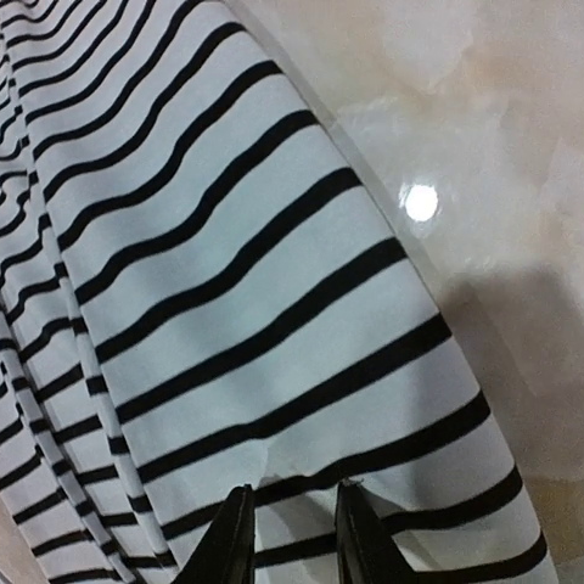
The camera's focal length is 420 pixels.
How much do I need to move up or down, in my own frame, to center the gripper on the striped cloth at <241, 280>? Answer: up 45 millimeters
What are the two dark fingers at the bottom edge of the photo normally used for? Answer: Gripping and holding objects
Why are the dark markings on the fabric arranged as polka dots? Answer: The dark markings on the fabric are stripes, not polka dots.
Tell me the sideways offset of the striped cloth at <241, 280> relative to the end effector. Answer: left 13 millimeters
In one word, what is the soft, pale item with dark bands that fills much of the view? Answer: Fabric
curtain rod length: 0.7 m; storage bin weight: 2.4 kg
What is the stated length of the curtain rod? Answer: The stated length of the curtain rod is 0.7 m.
